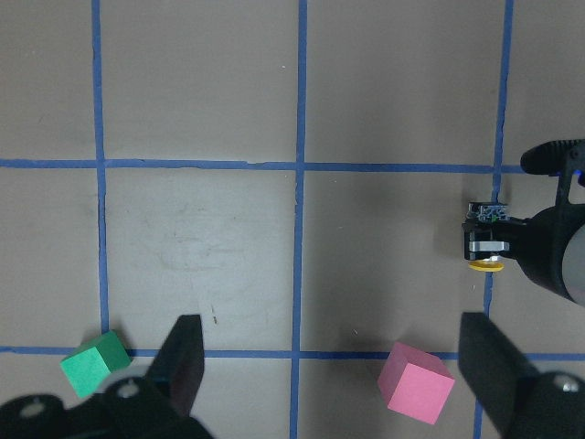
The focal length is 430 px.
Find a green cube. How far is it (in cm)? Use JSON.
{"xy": [102, 356], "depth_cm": 48.5}
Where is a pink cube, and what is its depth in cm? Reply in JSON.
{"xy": [415, 381], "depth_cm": 47.8}
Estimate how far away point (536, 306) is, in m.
0.54
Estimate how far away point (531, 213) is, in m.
0.52
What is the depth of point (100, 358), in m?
0.48
